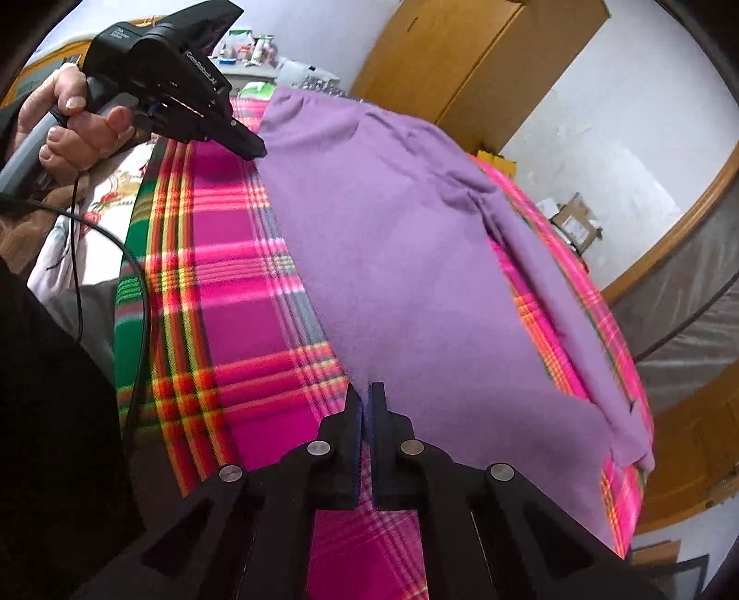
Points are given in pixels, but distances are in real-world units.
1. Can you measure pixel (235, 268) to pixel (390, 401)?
111 millimetres
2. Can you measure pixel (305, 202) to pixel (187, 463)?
186 millimetres
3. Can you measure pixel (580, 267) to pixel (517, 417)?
535 millimetres
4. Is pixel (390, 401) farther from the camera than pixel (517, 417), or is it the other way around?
Pixel (517, 417)
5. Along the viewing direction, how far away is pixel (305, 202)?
200 millimetres
